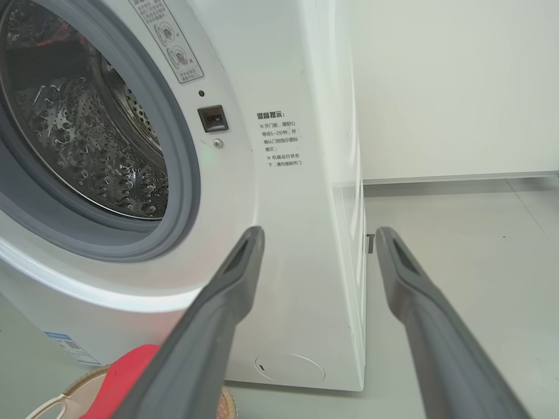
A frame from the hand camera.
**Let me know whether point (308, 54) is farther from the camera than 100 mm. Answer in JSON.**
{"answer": true}

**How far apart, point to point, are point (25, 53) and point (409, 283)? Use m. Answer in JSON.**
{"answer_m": 0.621}

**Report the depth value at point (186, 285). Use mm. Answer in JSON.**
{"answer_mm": 401}

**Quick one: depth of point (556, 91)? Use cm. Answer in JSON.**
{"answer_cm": 66.9}

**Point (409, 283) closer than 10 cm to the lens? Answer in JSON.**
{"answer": true}

